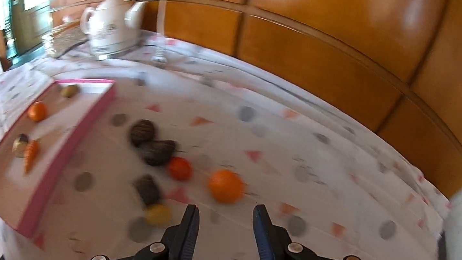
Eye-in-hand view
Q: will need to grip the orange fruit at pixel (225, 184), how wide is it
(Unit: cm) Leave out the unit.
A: 4.2
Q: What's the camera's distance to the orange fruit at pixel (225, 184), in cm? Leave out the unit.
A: 22.1
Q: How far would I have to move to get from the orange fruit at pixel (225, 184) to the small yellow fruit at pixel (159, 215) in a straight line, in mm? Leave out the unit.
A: 80
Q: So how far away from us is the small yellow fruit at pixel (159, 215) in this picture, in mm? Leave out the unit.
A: 194
